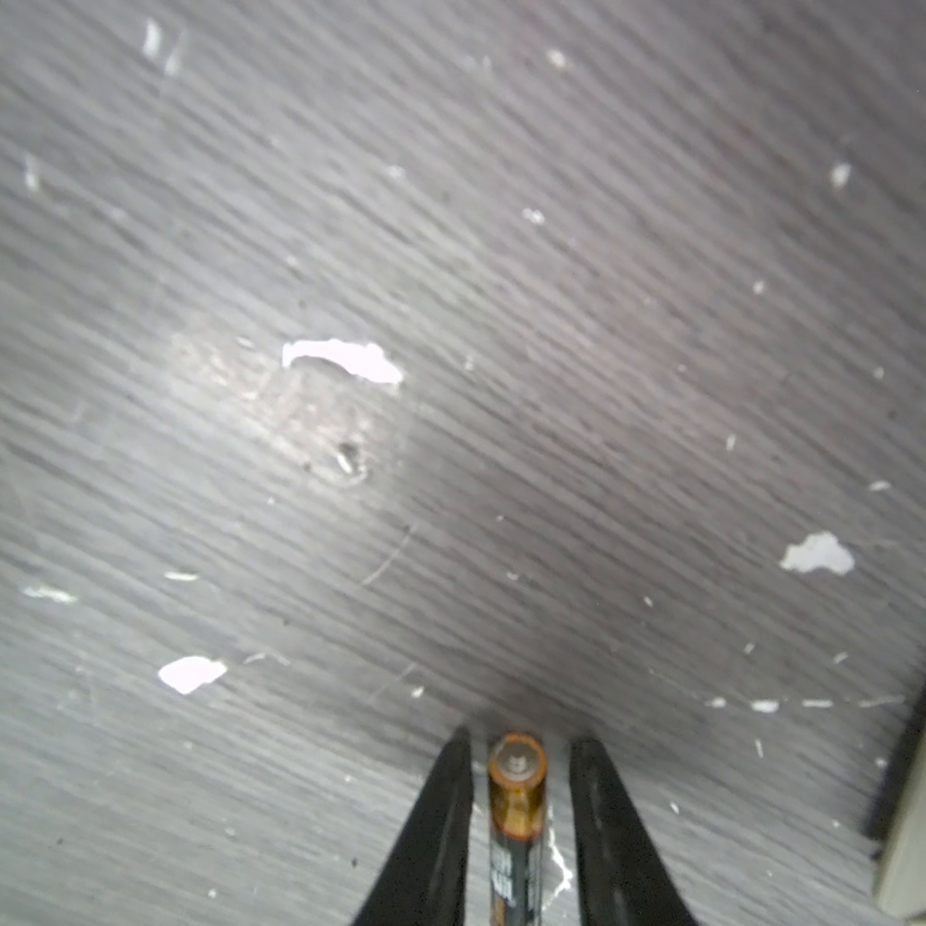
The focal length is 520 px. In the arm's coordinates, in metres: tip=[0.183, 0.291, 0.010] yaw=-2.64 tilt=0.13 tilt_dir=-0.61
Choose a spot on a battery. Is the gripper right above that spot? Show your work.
Battery: pixel (515, 763)
Going straight down, the gripper lands at: (519, 765)
Gap right in the image ≈ 0.000 m
Gap up in the image ≈ 0.004 m
Image right, in the arm's axes = (cos(yaw), sin(yaw)) = (cos(-2.64), sin(-2.64)) = (-0.877, -0.481)
Image up, in the arm's axes = (-sin(yaw), cos(yaw)) = (0.481, -0.877)
Move = gap right × image right + gap up × image up = 0.000 × (-0.877, -0.481) + 0.004 × (0.481, -0.877) = (0.002, -0.004) m
Target = tip + move = (0.183, 0.291) + (0.002, -0.004) = (0.185, 0.287) m
Length of the move = √(0.002² + (-0.004)²) = 0.004 m
Lined up (within 0.02 m)? 0.004 < 0.02, so yes
